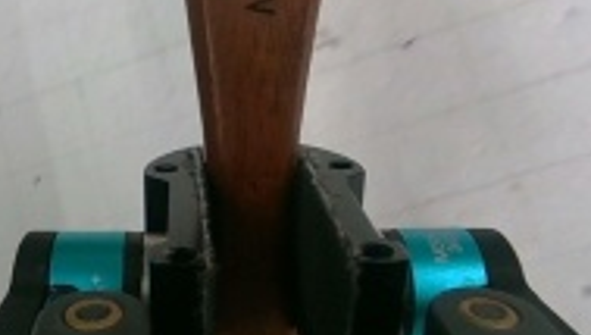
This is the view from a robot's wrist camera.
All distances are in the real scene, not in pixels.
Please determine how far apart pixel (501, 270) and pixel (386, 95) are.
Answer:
~3.7 in
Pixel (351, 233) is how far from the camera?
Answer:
~3.2 in
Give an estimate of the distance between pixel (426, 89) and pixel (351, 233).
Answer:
~3.9 in
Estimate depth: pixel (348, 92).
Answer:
~6.8 in
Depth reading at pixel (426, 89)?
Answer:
~6.8 in
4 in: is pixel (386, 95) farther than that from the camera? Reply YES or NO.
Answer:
YES
